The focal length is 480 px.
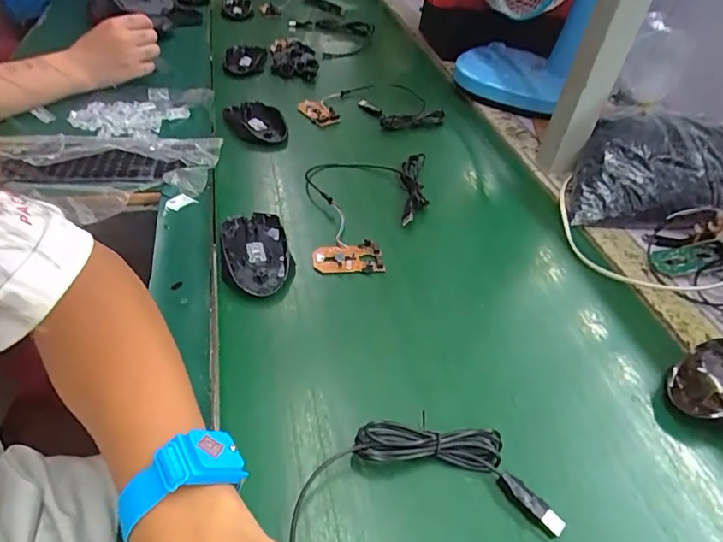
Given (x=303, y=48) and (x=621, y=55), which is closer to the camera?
(x=621, y=55)

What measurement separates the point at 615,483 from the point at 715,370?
12.4 centimetres

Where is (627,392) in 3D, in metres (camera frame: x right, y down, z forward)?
(0.214, 0.098, 0.386)

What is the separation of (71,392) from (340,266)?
0.796 feet

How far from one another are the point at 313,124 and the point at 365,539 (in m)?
0.550

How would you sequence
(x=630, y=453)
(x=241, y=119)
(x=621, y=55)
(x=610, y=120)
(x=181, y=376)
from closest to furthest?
(x=181, y=376) → (x=630, y=453) → (x=621, y=55) → (x=610, y=120) → (x=241, y=119)

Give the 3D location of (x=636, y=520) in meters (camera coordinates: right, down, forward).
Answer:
(0.181, 0.164, 0.315)

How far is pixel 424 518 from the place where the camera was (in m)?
0.311

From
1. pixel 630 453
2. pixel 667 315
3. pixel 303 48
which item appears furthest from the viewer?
pixel 303 48

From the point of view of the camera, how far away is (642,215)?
1.792 feet

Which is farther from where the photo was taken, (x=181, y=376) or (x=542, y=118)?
(x=542, y=118)

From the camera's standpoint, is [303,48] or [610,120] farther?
[303,48]

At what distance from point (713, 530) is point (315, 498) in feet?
0.862

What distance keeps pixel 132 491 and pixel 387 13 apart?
1.053 meters

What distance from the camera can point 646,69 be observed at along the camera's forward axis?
23.22 inches

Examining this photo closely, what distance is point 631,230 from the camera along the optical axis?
55.3cm

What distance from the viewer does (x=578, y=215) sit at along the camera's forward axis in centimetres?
55.3

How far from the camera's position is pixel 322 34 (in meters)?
0.993

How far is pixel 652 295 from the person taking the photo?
1.544 ft

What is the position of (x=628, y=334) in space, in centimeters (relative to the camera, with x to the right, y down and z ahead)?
(23.8, 5.7, 42.8)

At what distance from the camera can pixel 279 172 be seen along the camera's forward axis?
0.596m

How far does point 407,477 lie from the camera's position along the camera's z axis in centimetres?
32.7

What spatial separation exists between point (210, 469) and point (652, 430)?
0.326 m
